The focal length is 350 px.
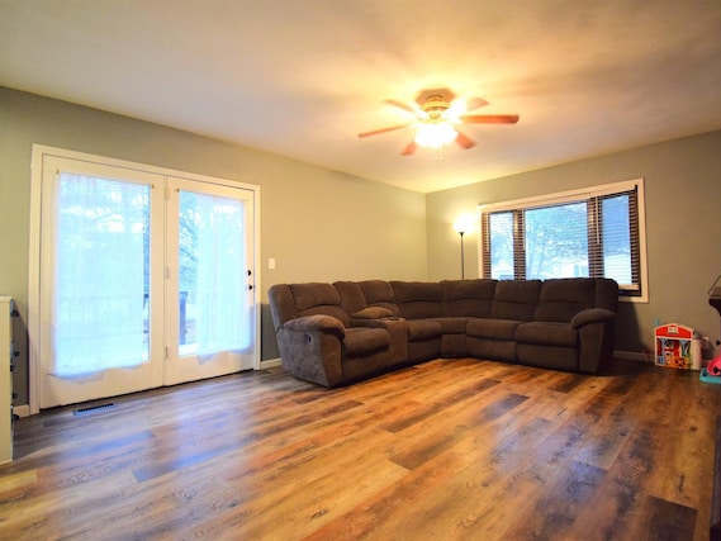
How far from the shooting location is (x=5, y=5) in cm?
192

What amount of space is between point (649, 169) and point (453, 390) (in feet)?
11.2

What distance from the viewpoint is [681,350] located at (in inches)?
138

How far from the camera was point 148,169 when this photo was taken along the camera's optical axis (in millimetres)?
3301

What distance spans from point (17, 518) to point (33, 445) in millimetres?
890

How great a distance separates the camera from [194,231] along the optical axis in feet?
11.7

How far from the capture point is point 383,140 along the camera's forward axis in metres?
3.68

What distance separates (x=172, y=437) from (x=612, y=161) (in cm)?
518

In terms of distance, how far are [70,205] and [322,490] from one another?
296 cm

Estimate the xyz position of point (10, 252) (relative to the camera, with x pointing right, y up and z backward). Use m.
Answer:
(-2.58, 0.13, -2.71)

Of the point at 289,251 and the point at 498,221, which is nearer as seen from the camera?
the point at 289,251

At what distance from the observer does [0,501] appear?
1.67 meters

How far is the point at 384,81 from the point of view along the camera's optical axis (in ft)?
8.43

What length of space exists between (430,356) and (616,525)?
2805mm

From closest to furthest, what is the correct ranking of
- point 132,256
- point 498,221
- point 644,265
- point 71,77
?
point 71,77, point 132,256, point 644,265, point 498,221

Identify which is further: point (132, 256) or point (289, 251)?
point (289, 251)

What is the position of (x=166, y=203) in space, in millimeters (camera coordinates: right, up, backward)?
(-1827, 636, -3400)

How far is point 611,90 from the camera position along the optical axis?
267 centimetres

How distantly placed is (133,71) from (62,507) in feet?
8.56

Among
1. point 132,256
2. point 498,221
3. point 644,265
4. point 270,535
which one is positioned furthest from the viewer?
point 498,221

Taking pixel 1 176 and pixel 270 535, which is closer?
pixel 270 535

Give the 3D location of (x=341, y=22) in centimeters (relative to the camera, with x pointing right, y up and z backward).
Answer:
(-10, 141, -199)

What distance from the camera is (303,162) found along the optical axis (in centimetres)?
443
